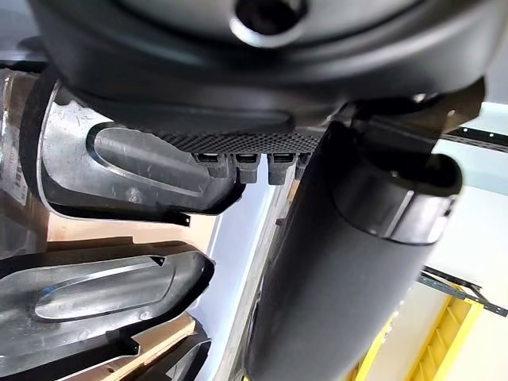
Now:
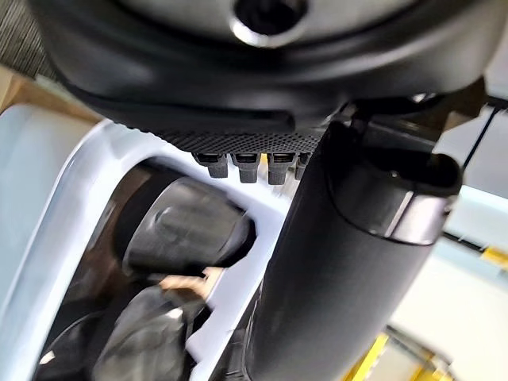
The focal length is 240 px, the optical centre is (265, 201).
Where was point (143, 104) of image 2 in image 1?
on the gripper
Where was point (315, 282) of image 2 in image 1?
on the gripper
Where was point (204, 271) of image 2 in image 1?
[189, 216]
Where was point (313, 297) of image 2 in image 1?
on the gripper
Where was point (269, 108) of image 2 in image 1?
on the gripper
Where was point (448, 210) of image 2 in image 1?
on the gripper
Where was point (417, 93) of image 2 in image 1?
on the gripper
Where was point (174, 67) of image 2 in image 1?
on the gripper
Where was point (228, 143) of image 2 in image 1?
on the gripper
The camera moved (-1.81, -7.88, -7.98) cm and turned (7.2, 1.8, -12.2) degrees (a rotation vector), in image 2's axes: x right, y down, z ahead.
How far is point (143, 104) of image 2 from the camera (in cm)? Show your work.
In image 1: it moves with the camera, so can't triangulate
Depth ~ 5.3 cm
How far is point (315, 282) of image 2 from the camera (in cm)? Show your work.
In image 1: it moves with the camera, so can't triangulate
Depth ~ 6.6 cm
